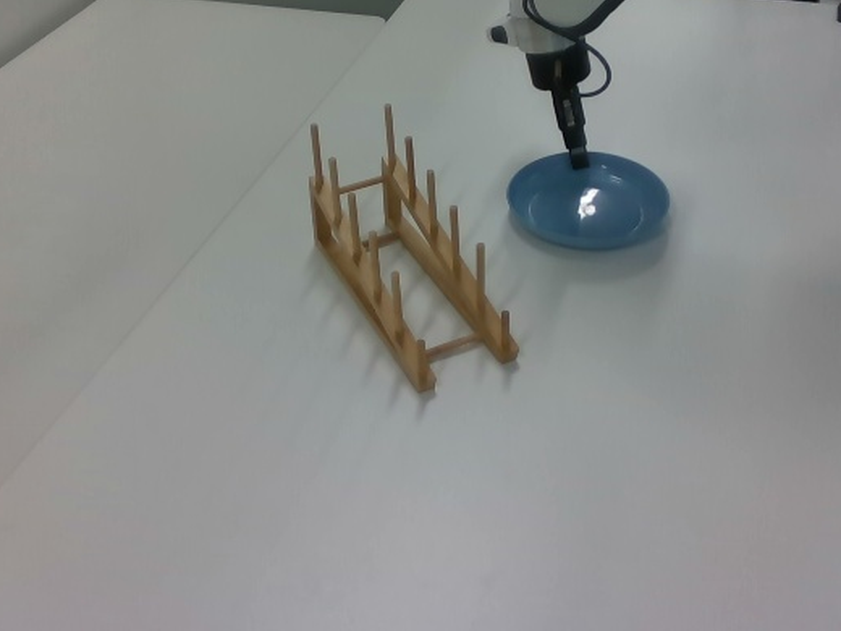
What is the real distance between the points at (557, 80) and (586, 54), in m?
0.05
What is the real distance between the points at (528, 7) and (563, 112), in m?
0.14
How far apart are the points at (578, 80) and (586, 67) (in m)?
0.02
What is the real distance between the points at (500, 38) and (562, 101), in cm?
11.3
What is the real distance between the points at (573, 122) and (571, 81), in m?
0.05
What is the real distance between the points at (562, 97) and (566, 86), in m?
0.02
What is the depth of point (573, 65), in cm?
121.0
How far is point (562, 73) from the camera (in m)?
1.21
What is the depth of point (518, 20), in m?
1.19
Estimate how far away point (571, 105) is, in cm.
123.2
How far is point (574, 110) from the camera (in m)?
1.24
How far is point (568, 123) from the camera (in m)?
1.22
